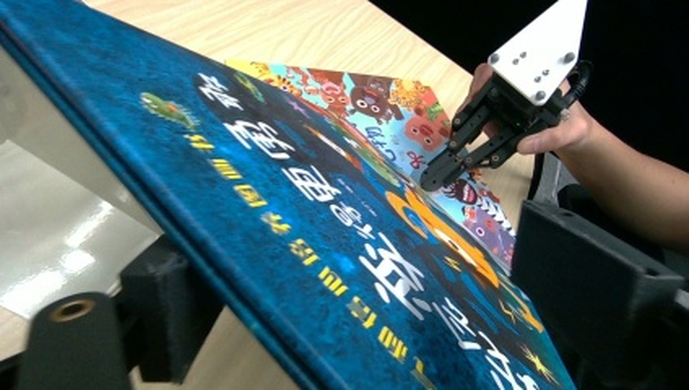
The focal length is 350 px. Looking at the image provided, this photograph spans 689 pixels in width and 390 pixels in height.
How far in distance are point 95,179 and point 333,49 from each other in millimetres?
336

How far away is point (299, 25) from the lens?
0.48m

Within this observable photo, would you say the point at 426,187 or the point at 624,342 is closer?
the point at 624,342

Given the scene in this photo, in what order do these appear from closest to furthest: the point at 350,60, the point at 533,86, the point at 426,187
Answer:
the point at 533,86 < the point at 426,187 < the point at 350,60

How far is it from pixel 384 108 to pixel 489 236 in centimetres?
17.8

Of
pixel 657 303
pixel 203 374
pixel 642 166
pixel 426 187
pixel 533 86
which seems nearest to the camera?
pixel 657 303

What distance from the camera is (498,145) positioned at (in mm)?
306

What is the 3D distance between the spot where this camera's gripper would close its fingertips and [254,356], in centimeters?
18.1

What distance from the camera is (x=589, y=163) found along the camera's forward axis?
0.38 meters

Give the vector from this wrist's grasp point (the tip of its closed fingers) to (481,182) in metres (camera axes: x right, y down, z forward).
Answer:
(0.139, -0.021, 0.269)

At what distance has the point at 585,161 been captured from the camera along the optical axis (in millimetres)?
381

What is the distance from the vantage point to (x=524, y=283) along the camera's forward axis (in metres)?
0.09

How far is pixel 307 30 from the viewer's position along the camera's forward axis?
19.11 inches

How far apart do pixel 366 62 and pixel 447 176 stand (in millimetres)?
247

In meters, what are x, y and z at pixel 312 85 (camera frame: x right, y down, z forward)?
(-0.034, -0.118, 0.379)

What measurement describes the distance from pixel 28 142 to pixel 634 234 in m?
0.63

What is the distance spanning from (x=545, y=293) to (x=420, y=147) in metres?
0.31

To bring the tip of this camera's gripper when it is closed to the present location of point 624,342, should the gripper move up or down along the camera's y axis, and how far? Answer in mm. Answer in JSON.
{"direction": "down", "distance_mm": 20}

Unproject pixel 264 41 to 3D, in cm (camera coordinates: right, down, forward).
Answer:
(-10.0, -19.1, 43.6)

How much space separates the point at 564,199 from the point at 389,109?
0.29m

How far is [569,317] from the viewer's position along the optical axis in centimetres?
7.8

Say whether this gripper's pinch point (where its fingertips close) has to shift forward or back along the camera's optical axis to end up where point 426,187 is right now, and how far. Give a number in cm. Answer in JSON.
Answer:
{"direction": "forward", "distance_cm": 21.3}

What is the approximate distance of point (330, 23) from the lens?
515 millimetres

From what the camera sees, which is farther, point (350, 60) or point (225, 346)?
point (350, 60)

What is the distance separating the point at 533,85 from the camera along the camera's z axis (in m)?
0.25

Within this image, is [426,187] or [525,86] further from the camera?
[426,187]

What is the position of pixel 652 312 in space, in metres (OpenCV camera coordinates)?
(0.055, 0.021, 0.063)
